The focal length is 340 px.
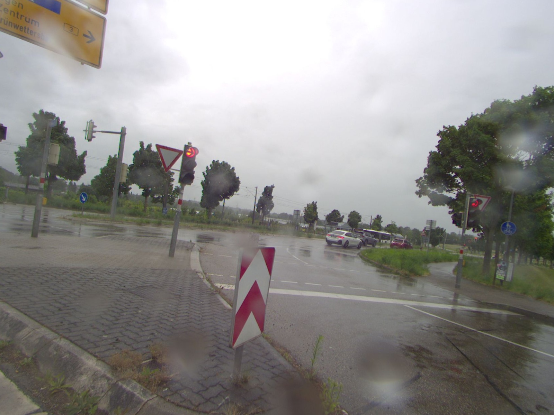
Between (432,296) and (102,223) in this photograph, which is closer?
(432,296)

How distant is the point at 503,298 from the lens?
1189 cm

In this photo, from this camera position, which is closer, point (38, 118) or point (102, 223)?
point (102, 223)

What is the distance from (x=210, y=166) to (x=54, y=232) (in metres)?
38.1

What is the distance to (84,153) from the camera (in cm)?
3809

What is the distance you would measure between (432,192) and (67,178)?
37.1 metres

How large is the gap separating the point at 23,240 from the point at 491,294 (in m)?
15.3

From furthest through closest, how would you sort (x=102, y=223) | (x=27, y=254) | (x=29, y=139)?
(x=29, y=139) → (x=102, y=223) → (x=27, y=254)

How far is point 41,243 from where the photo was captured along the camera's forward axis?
9246 millimetres

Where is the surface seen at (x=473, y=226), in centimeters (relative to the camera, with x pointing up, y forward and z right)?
(-71, 1317, 755)

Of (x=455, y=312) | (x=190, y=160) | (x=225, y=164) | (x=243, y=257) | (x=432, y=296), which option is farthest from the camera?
(x=225, y=164)

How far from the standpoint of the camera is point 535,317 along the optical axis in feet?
31.4

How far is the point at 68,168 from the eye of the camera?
37165 millimetres

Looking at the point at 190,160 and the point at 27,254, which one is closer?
the point at 27,254

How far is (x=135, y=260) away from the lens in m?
8.61

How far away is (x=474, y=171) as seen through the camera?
16.7m

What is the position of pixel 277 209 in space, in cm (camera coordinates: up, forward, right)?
(-2, 290, 0)

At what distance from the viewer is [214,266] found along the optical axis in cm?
1012

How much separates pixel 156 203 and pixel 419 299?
57.8 meters

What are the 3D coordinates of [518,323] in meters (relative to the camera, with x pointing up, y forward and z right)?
(-2.72, 8.29, 5.87)

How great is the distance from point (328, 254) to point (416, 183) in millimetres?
11075

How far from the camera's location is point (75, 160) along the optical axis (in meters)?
38.6

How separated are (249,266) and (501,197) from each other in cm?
1479
